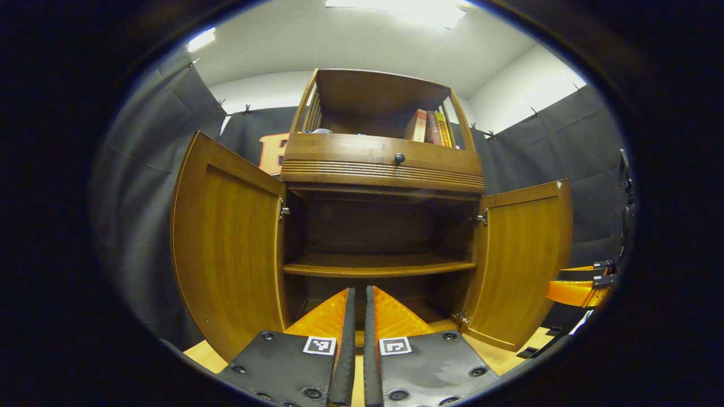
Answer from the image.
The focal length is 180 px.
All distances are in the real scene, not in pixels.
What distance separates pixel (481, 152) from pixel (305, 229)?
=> ~124.3 cm
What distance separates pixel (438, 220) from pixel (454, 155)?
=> ~35.9 cm
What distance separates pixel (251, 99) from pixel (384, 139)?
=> ~181.1 cm
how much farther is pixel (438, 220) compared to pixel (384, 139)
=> Roughly 27.8 cm.
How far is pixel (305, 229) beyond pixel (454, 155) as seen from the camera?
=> My estimate is 24.4 cm.
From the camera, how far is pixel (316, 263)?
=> 49.4 cm.
